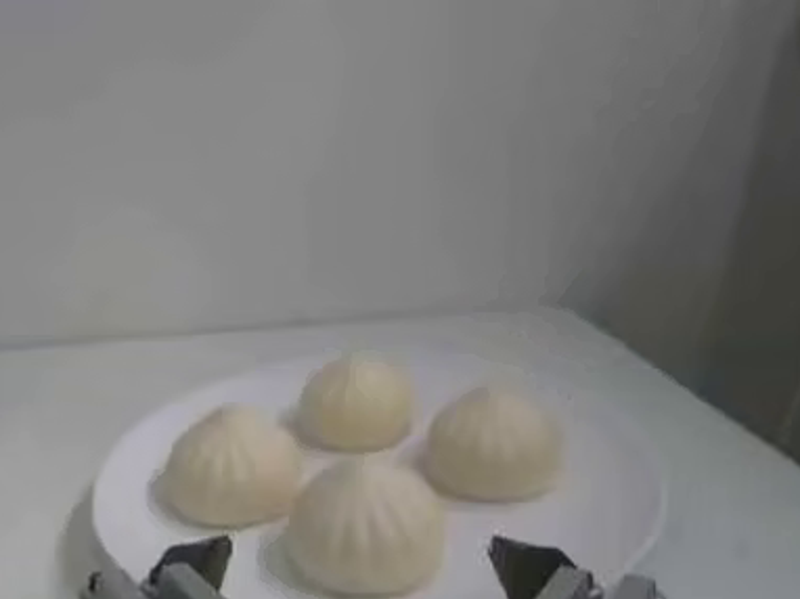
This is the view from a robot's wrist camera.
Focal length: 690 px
Grasp planning: width of the cream-white dough baozi seen at (493,442)? A rough figure will do. The estimated width of the cream-white dough baozi seen at (493,442) is 8 cm.
